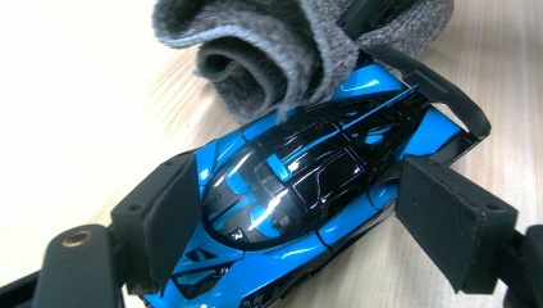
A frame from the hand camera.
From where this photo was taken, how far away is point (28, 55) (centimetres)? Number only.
18.3

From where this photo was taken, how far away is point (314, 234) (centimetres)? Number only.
9.7

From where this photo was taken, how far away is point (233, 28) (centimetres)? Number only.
9.7

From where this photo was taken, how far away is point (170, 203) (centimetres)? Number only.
7.3

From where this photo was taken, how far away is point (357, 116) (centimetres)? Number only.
11.3

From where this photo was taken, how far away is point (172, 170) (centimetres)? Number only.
8.0

